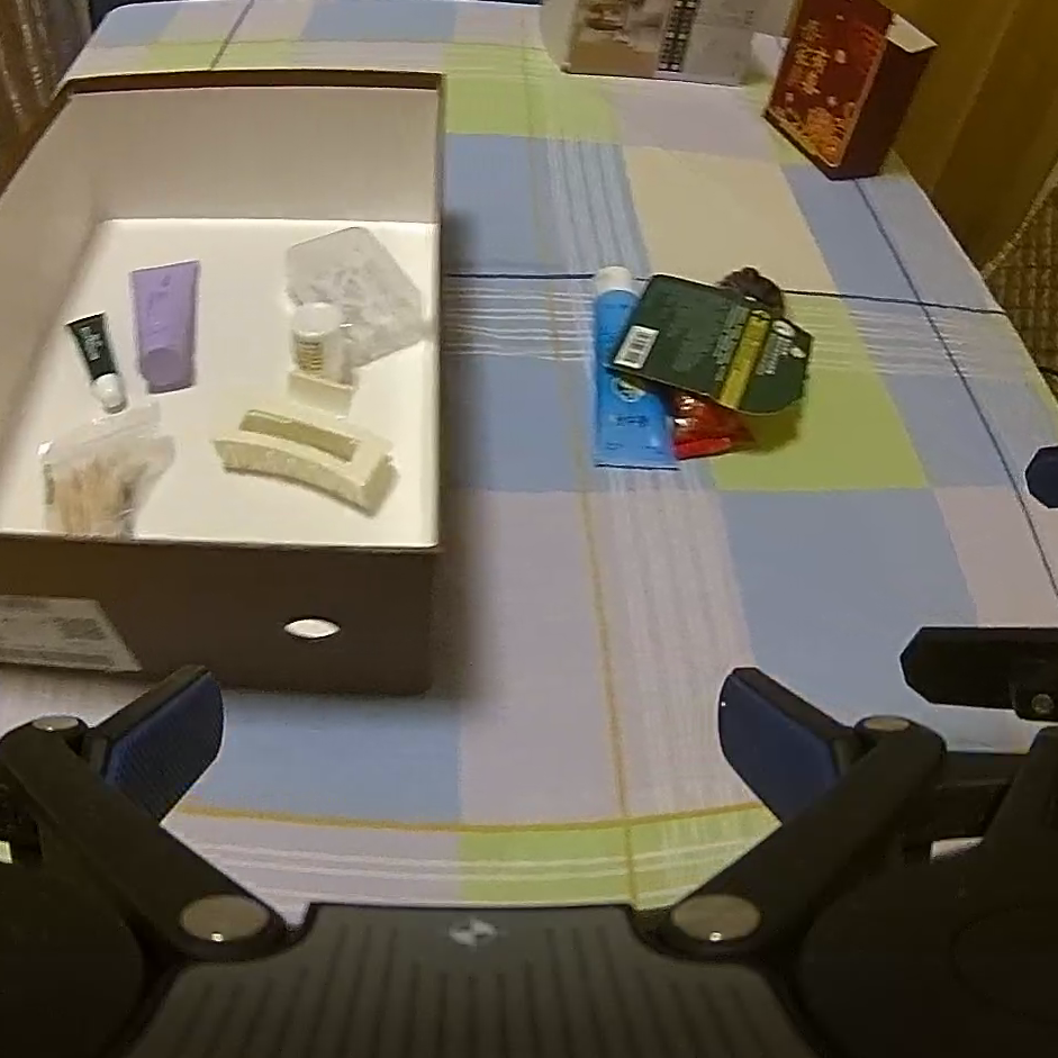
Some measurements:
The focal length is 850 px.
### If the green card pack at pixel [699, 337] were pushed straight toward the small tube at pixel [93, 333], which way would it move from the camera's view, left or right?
Left.

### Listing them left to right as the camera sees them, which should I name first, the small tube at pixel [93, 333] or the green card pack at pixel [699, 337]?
The small tube.

